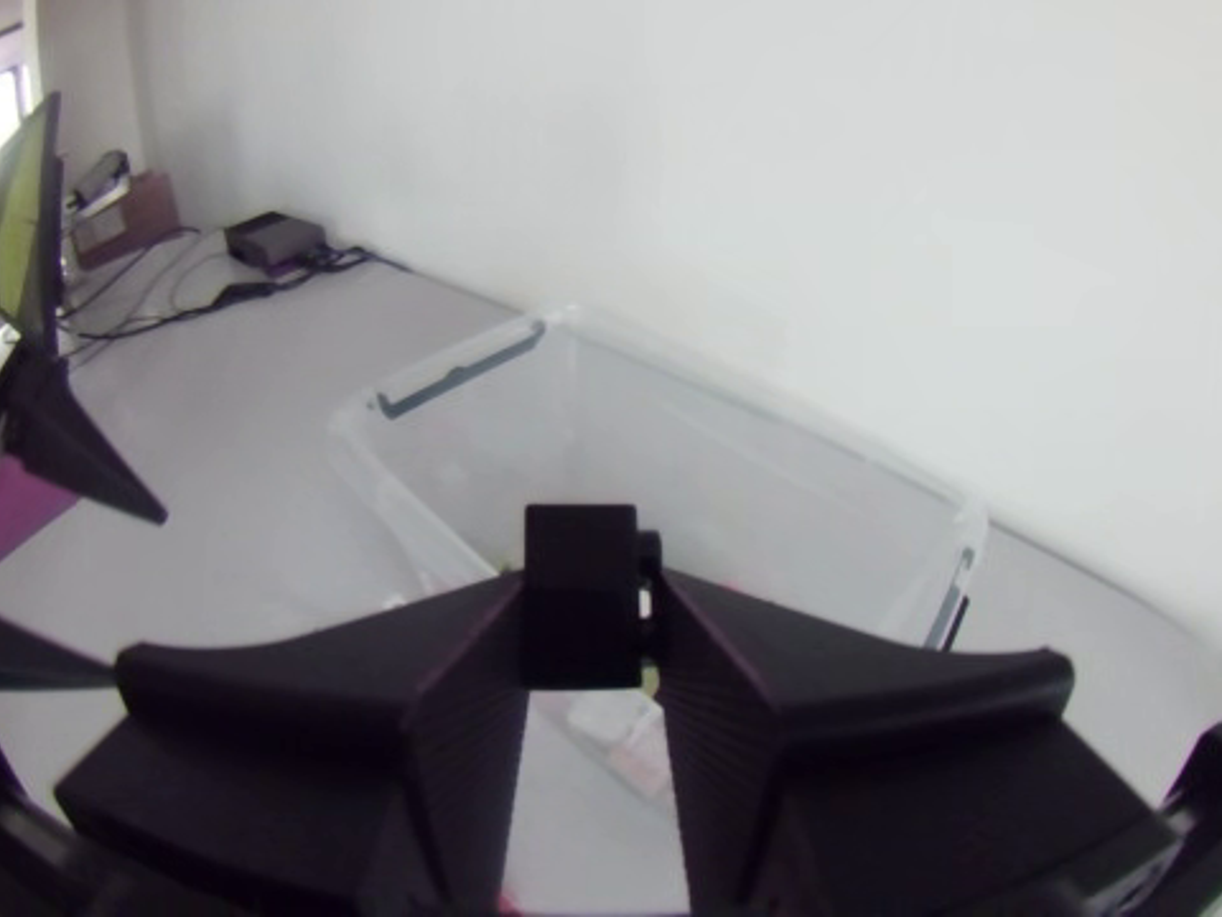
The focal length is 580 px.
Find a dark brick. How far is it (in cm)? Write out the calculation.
Location: (584, 587)
Edge pixels: (589, 505), (589, 689)
Apparent size = 689 − 505 = 184 px
Actual size ≈ 3.4 cm
Depth = focal length × actual size / apparent size = 580 × 3.4 / 184 = 10.7 cm
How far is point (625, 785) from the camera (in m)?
0.292
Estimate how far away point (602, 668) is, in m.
0.097
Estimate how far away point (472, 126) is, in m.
0.625
